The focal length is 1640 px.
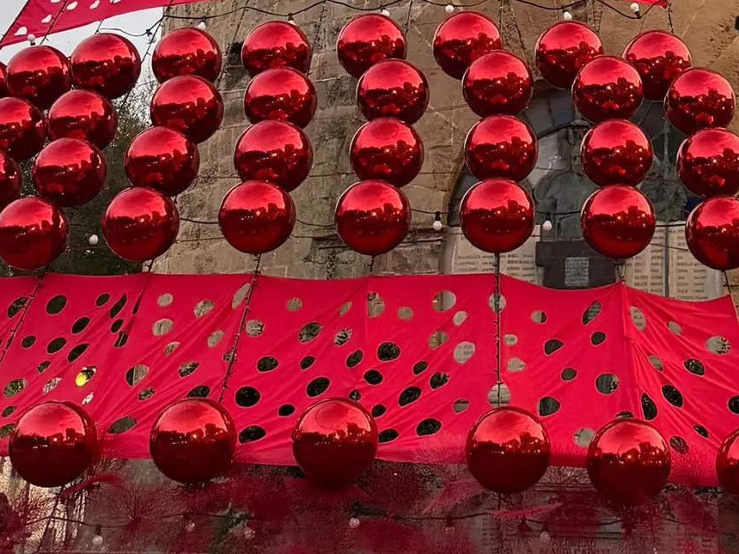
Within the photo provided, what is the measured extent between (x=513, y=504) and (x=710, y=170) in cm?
206

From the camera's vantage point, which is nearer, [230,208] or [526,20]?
[230,208]

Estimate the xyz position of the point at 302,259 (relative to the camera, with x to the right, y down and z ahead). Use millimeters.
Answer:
(-499, -129, 12439)

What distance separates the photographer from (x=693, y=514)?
7765mm

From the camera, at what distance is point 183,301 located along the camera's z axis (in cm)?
886

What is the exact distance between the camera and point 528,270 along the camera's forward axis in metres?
11.9

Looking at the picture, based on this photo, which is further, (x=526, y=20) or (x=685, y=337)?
(x=526, y=20)

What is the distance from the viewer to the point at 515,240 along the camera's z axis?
8226 millimetres

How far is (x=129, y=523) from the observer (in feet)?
26.4

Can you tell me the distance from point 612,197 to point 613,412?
110 cm

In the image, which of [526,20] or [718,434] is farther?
[526,20]

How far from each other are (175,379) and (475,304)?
5.15ft

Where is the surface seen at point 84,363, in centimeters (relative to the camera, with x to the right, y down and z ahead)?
(-146, 45, 872)

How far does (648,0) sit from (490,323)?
2392 millimetres

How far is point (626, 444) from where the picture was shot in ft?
24.3

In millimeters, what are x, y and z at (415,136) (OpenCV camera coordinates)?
(242, -736, 8636)

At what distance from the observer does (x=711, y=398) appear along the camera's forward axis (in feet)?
27.1

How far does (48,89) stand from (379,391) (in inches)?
112

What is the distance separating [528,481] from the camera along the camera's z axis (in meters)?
7.47

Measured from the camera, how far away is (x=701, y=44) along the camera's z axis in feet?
37.5

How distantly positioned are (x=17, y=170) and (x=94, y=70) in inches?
27.9
